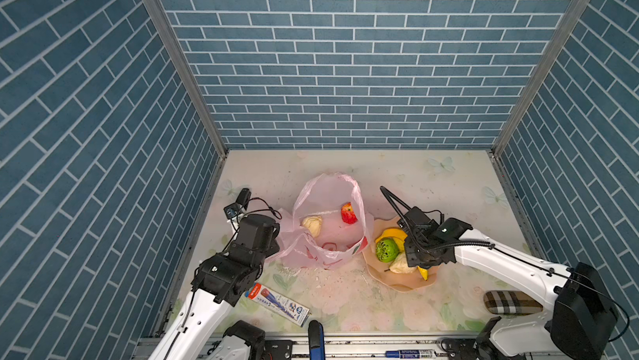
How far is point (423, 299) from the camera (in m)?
0.850
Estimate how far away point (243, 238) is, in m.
0.544
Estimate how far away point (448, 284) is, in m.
0.878
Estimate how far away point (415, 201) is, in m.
1.070
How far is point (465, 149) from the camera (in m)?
1.276
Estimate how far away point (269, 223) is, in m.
0.565
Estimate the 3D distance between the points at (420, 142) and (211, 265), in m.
0.963
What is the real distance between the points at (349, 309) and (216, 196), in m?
0.641
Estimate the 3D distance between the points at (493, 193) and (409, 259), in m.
0.545
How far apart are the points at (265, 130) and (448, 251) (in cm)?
89.1
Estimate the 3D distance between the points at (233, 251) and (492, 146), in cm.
115.1
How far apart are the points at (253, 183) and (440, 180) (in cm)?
73.9
